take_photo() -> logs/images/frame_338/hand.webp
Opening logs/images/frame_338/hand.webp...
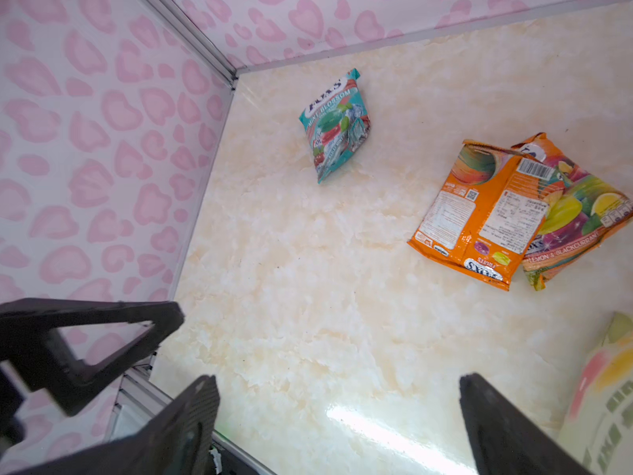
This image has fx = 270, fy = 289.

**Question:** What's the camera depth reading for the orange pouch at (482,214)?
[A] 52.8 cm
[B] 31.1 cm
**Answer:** [B] 31.1 cm

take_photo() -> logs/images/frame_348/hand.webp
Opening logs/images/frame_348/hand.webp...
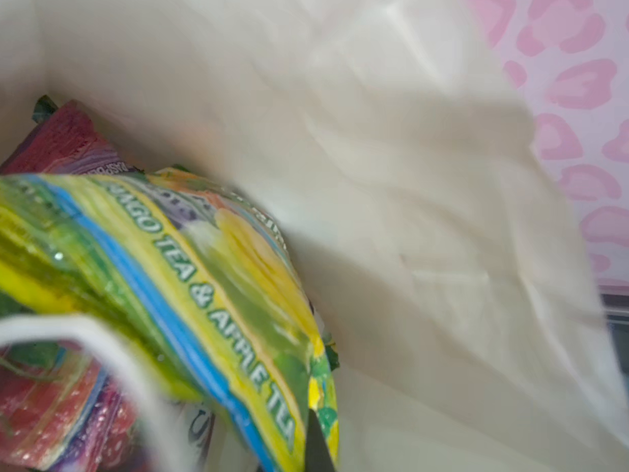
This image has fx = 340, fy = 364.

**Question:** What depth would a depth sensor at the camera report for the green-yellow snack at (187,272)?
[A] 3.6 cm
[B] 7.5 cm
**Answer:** [B] 7.5 cm

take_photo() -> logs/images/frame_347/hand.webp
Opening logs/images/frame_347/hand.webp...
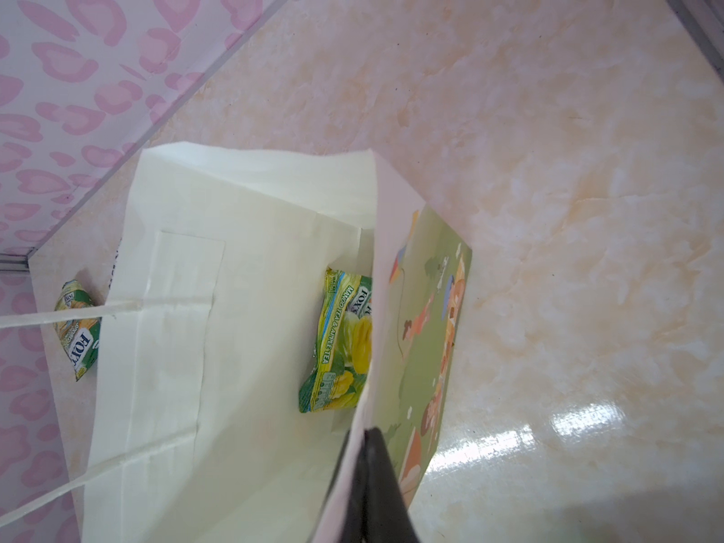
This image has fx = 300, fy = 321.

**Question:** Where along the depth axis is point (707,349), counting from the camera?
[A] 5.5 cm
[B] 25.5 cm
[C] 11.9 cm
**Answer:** [B] 25.5 cm

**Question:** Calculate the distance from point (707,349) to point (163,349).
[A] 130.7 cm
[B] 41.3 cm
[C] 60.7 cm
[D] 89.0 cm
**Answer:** [B] 41.3 cm

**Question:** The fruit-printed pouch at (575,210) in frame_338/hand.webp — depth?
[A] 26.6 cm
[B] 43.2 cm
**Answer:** [A] 26.6 cm

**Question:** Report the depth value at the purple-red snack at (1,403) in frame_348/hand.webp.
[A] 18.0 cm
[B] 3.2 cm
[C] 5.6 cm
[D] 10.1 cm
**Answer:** [D] 10.1 cm

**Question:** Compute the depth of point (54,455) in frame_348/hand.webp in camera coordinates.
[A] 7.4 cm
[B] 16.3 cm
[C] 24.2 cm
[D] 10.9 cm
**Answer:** [D] 10.9 cm

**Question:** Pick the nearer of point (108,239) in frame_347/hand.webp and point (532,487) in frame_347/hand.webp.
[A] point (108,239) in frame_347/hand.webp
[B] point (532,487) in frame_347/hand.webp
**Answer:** [B] point (532,487) in frame_347/hand.webp

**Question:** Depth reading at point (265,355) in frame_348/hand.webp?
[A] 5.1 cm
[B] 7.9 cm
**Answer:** [B] 7.9 cm

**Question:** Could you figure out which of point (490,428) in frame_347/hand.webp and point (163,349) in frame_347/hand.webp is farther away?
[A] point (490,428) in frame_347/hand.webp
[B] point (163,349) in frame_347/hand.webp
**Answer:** [A] point (490,428) in frame_347/hand.webp

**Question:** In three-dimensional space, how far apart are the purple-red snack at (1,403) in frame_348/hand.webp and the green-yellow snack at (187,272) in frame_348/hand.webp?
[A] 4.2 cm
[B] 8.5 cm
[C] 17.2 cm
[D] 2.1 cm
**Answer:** [B] 8.5 cm

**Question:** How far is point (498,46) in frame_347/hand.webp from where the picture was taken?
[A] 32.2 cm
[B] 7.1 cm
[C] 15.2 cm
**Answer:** [A] 32.2 cm

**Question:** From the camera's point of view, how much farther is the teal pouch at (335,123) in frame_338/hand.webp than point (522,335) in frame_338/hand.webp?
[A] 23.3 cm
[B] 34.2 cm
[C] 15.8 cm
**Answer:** [C] 15.8 cm

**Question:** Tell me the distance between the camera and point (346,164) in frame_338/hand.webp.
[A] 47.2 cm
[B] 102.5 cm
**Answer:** [A] 47.2 cm

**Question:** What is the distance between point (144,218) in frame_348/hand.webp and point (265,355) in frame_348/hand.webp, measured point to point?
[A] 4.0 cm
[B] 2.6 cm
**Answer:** [A] 4.0 cm

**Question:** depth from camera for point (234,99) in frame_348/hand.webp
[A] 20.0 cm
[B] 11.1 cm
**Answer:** [B] 11.1 cm

